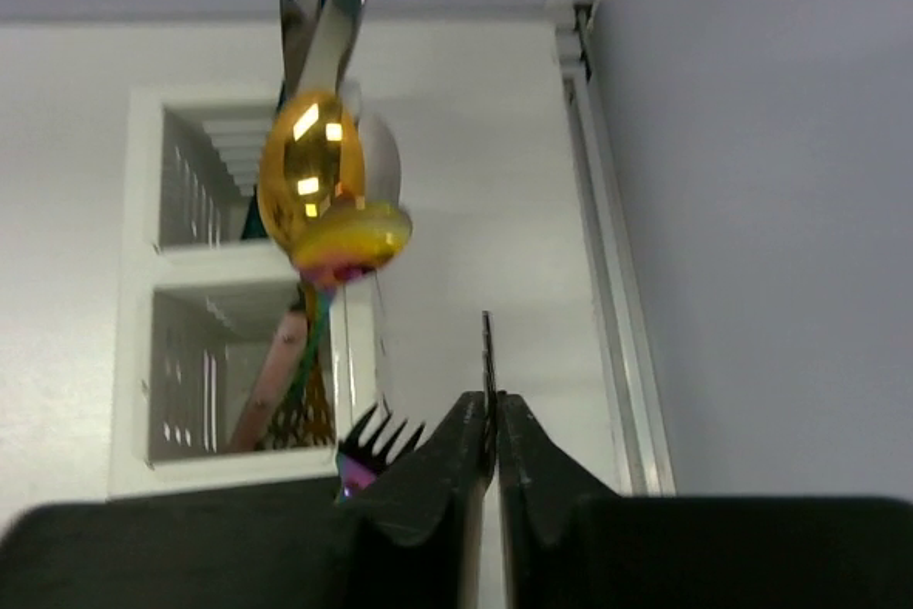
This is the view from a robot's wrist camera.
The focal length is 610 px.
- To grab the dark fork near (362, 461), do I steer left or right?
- left
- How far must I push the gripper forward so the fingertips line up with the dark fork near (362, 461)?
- 3.0cm
